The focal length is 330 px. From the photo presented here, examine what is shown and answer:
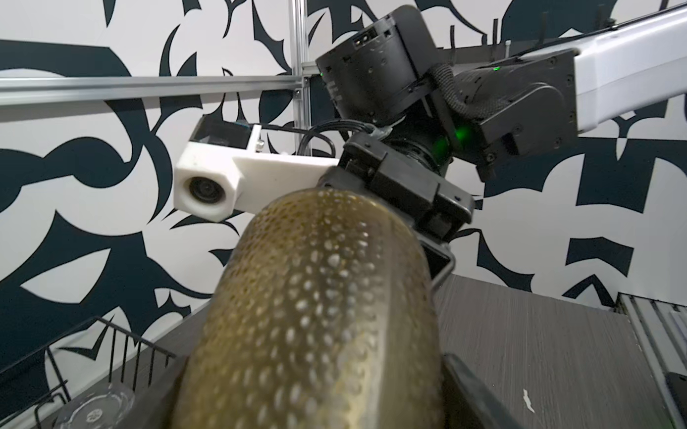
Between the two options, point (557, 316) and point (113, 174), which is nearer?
point (113, 174)

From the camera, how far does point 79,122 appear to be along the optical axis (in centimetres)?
45.4

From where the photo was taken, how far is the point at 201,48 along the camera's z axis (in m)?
0.619

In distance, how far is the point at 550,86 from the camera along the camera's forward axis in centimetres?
22.1

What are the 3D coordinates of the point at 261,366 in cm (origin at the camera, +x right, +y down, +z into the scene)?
(-1.7, 2.8, 6.7)

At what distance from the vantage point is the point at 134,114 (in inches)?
20.77

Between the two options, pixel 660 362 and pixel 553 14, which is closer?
pixel 660 362

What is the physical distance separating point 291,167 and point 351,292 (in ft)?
0.387

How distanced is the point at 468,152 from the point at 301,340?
0.189 metres

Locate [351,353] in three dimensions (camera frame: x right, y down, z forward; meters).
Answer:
(0.001, 0.026, 0.071)

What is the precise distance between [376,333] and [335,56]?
16.4 cm

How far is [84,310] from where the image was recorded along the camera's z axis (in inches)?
19.73

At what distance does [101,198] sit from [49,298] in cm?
15.4

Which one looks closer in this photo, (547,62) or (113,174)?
(547,62)

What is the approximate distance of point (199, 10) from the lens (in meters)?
0.600

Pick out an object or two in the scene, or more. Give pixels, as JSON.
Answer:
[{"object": "upturned clear glass", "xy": [93, 416]}]

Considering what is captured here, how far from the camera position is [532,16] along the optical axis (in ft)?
2.169

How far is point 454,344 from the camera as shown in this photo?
60.0cm
